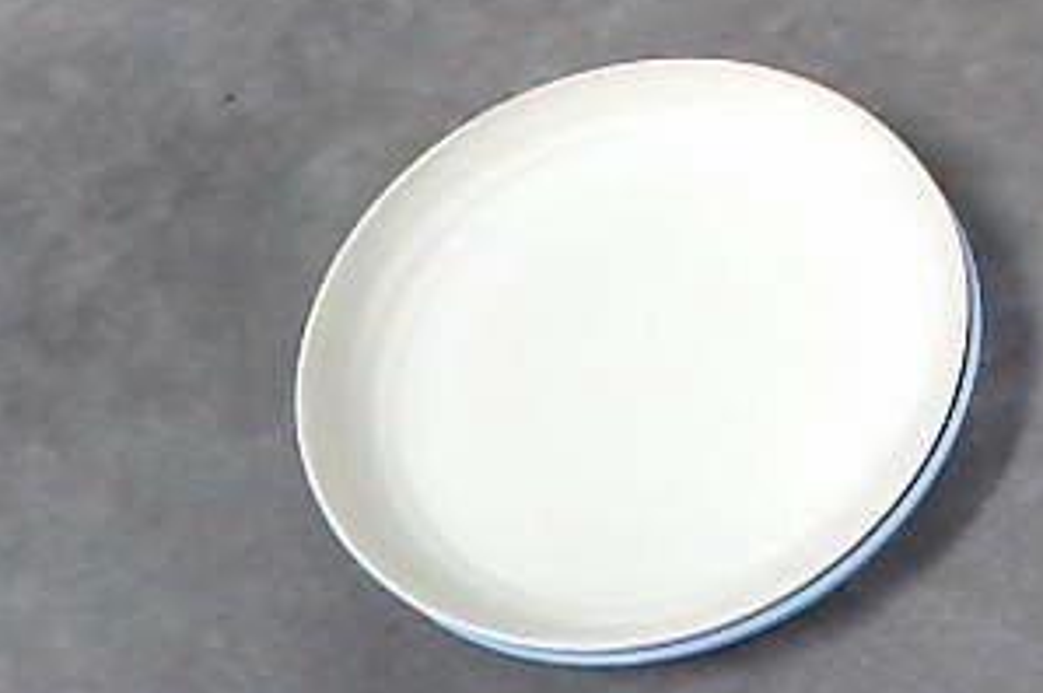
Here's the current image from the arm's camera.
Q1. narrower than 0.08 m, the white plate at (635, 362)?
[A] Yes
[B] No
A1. B

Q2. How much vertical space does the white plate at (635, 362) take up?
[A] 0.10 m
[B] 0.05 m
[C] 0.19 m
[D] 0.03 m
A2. D

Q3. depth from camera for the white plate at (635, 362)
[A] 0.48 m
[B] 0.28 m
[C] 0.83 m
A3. A

